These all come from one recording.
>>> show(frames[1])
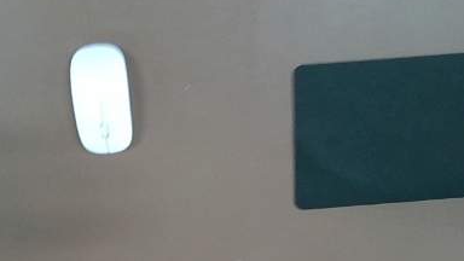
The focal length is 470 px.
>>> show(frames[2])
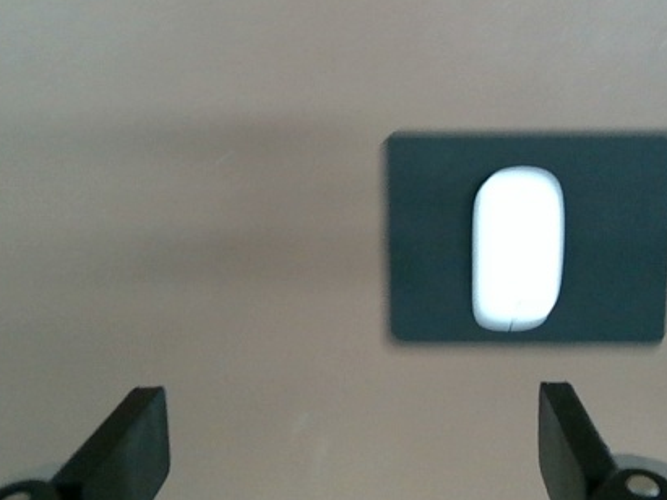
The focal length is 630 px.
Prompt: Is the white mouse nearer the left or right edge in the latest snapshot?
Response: right

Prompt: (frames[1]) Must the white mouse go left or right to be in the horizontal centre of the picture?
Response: right

